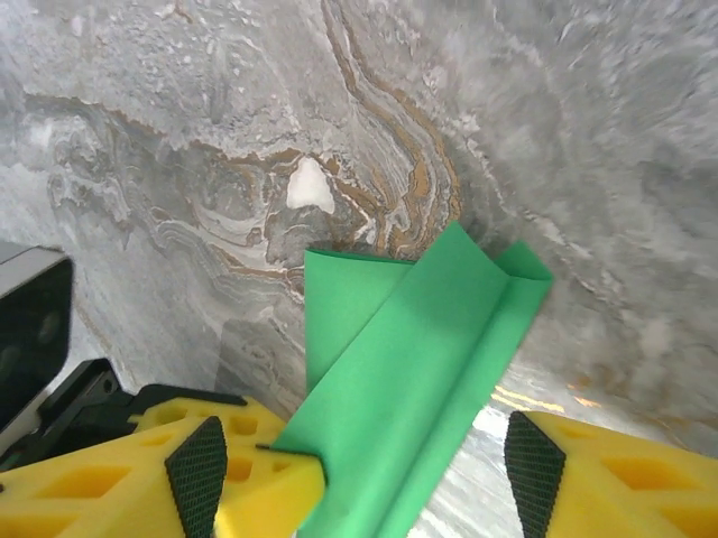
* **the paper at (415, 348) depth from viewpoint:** 12.0 centimetres
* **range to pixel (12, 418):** 12.6 centimetres
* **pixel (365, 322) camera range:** 13.5 centimetres
